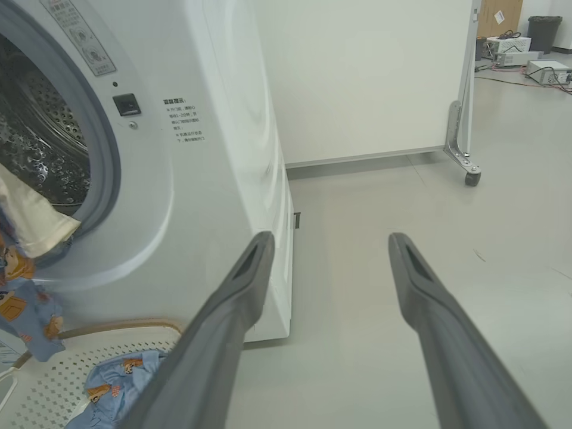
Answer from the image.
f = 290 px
Input: Check which of the point at <356, 321> and the point at <309, 251> is farther from the camera.
Output: the point at <309, 251>
Input: What depth does the camera see the point at <131, 250> at (cm)? Round it.
Output: 42 centimetres
Input: Let me know the depth of the point at <303, 66>. In cm, please. Round it.
Output: 82 centimetres
Input: Distance from camera to the point at <558, 28>: does it exceed 500 centimetres?
Output: no
Input: What's the z-distance of the point at <352, 155> from the camera (cm)? Round it.
Output: 97 centimetres
Input: Quick one: depth of the point at <323, 241> (cm)? Round it.
Output: 77 centimetres
Input: From the point at <131, 250>, how far is the point at <558, 28> (cm)? Round it.
Output: 330 centimetres
